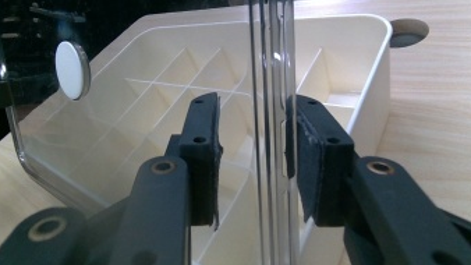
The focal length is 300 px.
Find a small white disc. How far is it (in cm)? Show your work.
Location: (71, 64)
Edge pixels: (73, 43), (73, 99)
Apparent size = 99 - 43 = 56 px
Physical size ≈ 4.1 cm
Distance = focal length · physical size / apparent size = 300 · 4.1 / 56 = 22.0 cm
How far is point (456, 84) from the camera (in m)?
0.237
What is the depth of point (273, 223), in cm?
8.7
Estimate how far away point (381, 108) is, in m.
0.209
